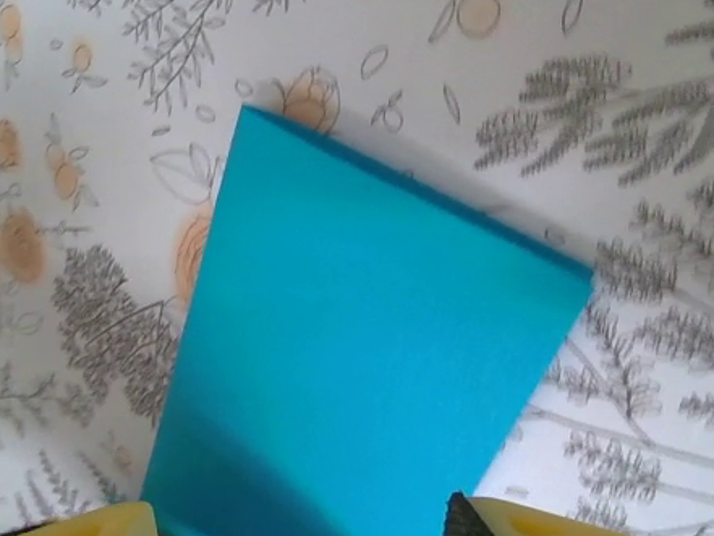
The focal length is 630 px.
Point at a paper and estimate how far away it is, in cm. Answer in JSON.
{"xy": [358, 384], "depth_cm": 16.1}
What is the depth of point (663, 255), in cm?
12.0
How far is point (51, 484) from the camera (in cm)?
26.9
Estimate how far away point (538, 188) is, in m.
0.13
